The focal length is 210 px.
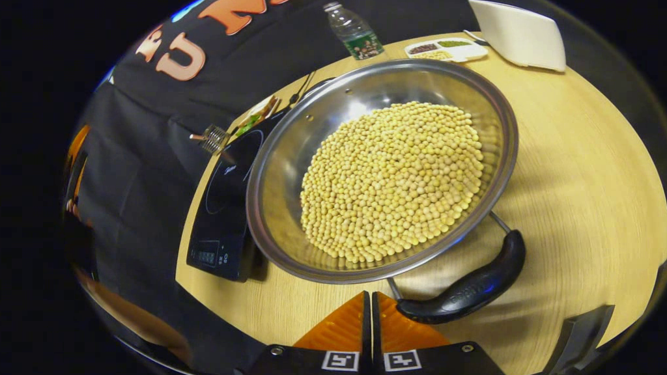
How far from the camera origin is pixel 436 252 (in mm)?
87

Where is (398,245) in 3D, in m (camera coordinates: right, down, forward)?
(0.050, 0.051, 0.150)

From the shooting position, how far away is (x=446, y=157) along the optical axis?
16.1 cm

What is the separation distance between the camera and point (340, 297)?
17.3cm

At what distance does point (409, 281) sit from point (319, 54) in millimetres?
747

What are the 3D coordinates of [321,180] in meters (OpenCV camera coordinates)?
(-0.014, -0.009, 0.242)

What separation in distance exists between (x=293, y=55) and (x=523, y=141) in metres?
0.719

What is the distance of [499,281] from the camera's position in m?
0.076

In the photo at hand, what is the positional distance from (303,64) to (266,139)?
0.554 metres

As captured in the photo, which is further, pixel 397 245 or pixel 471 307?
pixel 397 245

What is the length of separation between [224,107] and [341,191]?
0.871m

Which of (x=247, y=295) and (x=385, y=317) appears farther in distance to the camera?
(x=247, y=295)

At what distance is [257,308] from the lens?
0.224m

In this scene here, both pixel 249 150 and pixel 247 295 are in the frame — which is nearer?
pixel 247 295

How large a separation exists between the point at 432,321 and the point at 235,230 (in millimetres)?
257

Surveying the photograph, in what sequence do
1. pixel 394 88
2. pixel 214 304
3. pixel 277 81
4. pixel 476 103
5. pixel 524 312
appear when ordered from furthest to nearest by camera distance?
pixel 277 81
pixel 214 304
pixel 394 88
pixel 476 103
pixel 524 312

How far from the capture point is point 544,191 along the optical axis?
109 mm

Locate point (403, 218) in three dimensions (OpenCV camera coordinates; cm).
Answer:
(5.7, 2.8, 16.1)

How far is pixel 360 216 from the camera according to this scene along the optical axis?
188mm

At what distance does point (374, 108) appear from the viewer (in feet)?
0.817

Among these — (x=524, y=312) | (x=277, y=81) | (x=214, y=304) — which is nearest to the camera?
(x=524, y=312)

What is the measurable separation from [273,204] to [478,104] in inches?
9.45

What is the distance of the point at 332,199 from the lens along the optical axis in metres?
0.217
